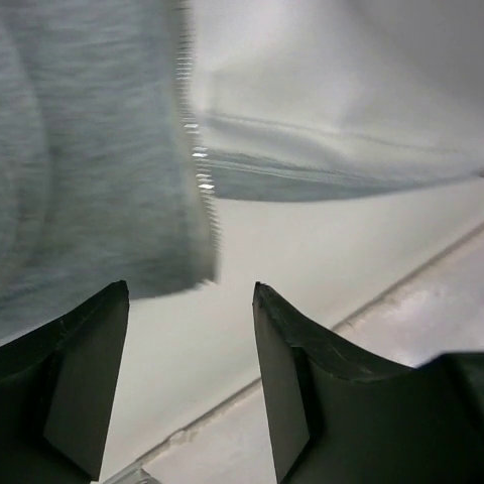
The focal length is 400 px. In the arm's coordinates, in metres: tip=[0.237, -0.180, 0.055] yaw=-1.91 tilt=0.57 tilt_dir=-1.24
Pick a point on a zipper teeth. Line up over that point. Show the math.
Zipper teeth: pixel (185, 49)
Going straight down, the gripper lands at: (147, 236)
Error right in the image ≈ 0.006 m
Error up in the image ≈ 0.082 m
Image right, in the arm's axes = (cos(yaw), sin(yaw)) = (cos(-1.91), sin(-1.91)) = (-0.333, -0.943)
Image up, in the arm's axes = (-sin(yaw), cos(yaw)) = (0.943, -0.333)
Move = error right * image right + error up * image up = 0.006 * (-0.333, -0.943) + 0.082 * (0.943, -0.333) = (0.075, -0.033) m
Goal = tip + move = (0.237, -0.180) + (0.075, -0.033) = (0.312, -0.213) m
Distance to move = sqrt(0.075^2 + (-0.033)^2) = 0.082 m
Lined up before the move (within 0.02 m)? 0.082 >= 0.02, so no
